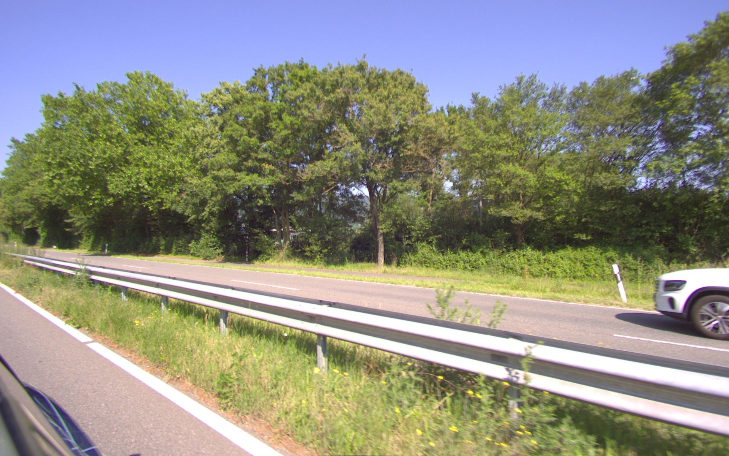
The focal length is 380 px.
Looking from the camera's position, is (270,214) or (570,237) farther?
(270,214)

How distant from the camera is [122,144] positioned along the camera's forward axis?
111 ft

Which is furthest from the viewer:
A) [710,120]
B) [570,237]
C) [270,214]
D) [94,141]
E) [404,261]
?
[94,141]

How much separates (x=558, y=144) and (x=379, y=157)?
1425cm

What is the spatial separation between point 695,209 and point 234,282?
73.7ft

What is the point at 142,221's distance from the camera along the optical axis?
3932 cm

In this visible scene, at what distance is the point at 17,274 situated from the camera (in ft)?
41.7

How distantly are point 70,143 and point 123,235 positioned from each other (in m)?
20.0

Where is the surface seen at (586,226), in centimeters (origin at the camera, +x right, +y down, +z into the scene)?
(1463, -1, 2437)

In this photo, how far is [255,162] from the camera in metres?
27.4

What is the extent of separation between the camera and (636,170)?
1941 cm

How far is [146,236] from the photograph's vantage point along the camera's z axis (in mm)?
41843

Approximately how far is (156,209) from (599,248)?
128 feet

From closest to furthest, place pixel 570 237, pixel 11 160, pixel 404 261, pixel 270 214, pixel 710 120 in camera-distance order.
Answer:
pixel 710 120 → pixel 570 237 → pixel 404 261 → pixel 270 214 → pixel 11 160

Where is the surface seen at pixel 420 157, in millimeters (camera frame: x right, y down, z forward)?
(3462, -3789, 21346)

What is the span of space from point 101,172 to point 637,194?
122ft

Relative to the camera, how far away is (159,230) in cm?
3956

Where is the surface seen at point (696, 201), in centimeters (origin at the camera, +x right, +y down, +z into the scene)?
(1610, -118, 1809)

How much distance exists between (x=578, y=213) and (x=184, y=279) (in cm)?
2445

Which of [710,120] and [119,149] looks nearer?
[710,120]

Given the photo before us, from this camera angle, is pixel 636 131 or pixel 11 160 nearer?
pixel 636 131

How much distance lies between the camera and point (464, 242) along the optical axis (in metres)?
25.6

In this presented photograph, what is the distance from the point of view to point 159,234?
1542 inches
